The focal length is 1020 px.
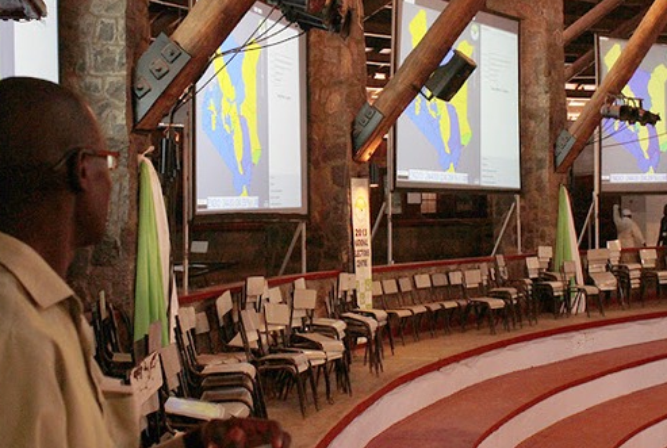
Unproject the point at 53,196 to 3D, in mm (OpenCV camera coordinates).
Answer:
(-321, -31, 1157)

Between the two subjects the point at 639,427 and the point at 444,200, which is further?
the point at 444,200

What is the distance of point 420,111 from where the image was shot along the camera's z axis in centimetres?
1099

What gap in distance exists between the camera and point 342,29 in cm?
713

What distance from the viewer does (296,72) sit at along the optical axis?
9306mm

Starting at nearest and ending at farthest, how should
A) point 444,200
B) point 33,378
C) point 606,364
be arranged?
point 33,378, point 606,364, point 444,200

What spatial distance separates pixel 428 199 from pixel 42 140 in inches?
700

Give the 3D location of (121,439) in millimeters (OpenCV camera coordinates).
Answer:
(-268, 272, 1282)

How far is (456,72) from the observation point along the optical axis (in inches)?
383

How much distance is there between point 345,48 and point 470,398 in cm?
378

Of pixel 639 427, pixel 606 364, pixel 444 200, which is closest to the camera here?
pixel 639 427

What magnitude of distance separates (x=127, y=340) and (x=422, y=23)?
6001mm

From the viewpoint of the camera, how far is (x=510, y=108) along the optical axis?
1270 cm

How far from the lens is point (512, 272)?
12.4 meters

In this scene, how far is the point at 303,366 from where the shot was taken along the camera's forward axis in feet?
20.4

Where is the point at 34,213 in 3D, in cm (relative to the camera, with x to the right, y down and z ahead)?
(-34, -1, 115)

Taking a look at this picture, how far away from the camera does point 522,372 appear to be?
9.18 meters

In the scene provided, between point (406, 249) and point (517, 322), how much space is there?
4.97 m

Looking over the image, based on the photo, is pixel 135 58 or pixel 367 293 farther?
pixel 367 293

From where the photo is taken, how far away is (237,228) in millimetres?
12691

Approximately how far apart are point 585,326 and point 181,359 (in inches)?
241

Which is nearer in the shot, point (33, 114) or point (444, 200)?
point (33, 114)

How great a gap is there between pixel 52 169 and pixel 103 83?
5141 millimetres
